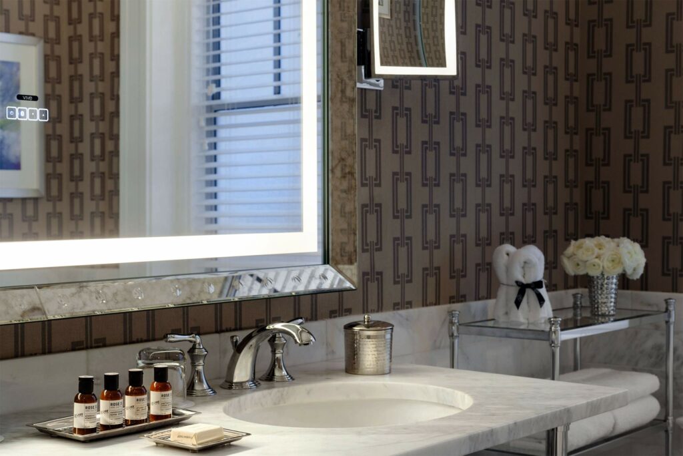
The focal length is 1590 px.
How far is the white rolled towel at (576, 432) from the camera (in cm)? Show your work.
Opposite edges: (513, 450), (614, 419)
True span ≈ 24.2 cm
Span in pixels = √((614 - 513)² + (450 - 419)²) = 106 px
Distance from the camera = focal length · true span / span in pixels = 1590 · 24.2 / 106 = 363.0 cm
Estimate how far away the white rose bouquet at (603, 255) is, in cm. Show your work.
Opposite edges: (561, 254), (646, 260)
True span ≈ 21.4 cm
Span in pixels = √((646 - 561)² + (260 - 254)²) = 85 px
Distance from the camera = focal length · true span / span in pixels = 1590 · 21.4 / 85 = 400.3 cm
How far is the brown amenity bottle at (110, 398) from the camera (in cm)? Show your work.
Opposite edges: (111, 372), (111, 429)
True span ≈ 9.5 cm
Span in pixels = 429 - 372 = 57 px
Distance from the camera = focal length · true span / span in pixels = 1590 · 9.5 / 57 = 265.0 cm
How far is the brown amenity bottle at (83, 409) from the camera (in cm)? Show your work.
Opposite edges: (85, 375), (85, 434)
True span ≈ 9.8 cm
Span in pixels = 434 - 375 = 59 px
Distance from the camera = focal length · true span / span in pixels = 1590 · 9.8 / 59 = 264.1 cm
